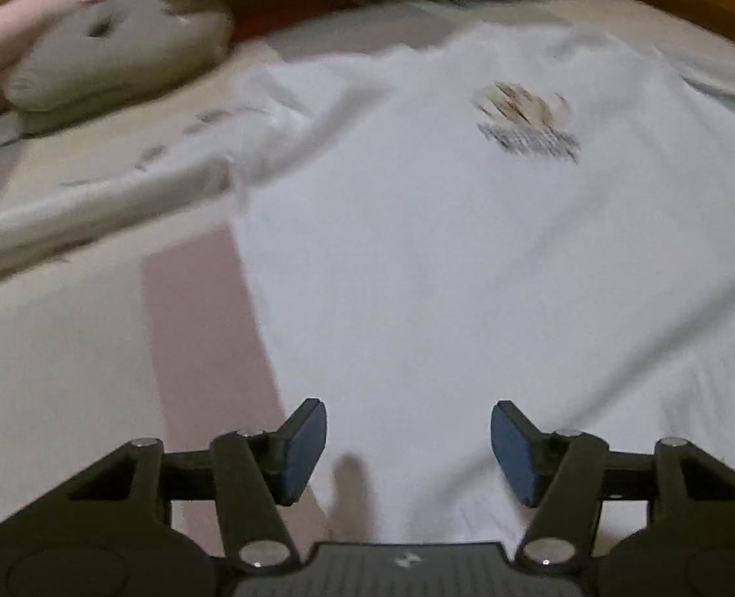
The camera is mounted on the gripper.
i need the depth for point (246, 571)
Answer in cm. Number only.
5.8
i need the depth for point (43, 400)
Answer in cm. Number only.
22.1
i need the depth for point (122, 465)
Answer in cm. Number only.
8.7
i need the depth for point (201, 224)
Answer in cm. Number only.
31.1
